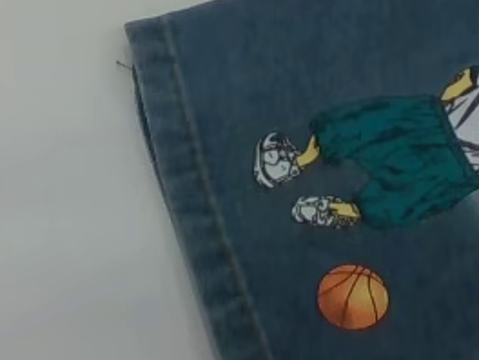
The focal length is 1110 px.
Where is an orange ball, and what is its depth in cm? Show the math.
Location: (351, 291)
Endpoints: (318, 298), (387, 298)
Span in the image = 387 - 318 = 69 px
Actual span ≈ 2.6 cm
Depth = focal length · actual span / span in the image = 1110 · 2.6 / 69 = 41.8 cm
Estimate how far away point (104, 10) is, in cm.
49.9
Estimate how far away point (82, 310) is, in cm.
43.2
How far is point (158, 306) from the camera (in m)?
0.434
